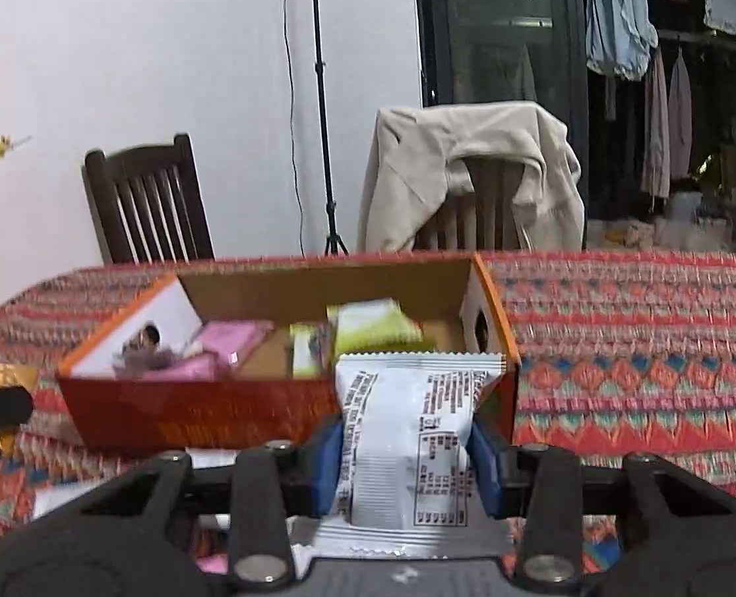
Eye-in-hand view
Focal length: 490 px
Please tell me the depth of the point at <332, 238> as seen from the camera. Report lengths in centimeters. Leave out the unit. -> 198.8
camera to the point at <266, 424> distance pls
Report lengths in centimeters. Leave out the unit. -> 30.0
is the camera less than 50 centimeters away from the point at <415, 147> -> no
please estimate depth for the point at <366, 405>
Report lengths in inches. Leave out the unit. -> 5.1
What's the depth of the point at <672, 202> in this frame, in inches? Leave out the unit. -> 119.1
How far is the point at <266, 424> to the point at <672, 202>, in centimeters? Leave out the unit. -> 362.8
